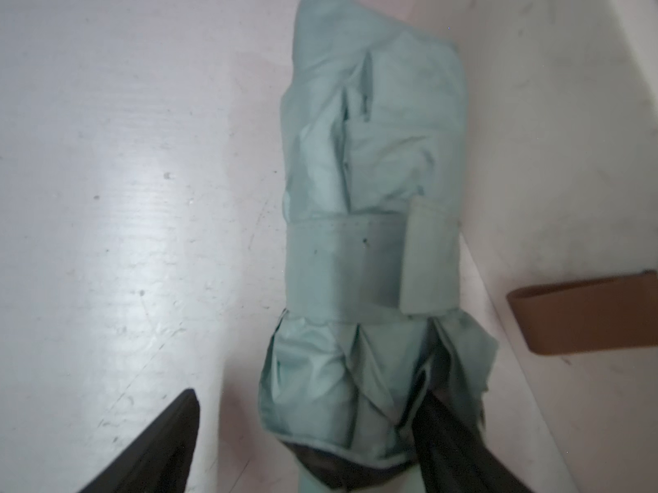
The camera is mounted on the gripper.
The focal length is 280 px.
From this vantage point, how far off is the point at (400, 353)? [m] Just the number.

0.083

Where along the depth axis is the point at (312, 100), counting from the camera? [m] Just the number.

0.092

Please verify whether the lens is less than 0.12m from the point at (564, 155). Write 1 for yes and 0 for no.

1

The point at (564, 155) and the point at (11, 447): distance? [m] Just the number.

0.216

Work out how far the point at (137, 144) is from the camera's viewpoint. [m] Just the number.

0.113

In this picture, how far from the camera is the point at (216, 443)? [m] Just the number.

0.111

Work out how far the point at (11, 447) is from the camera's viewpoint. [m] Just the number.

0.095

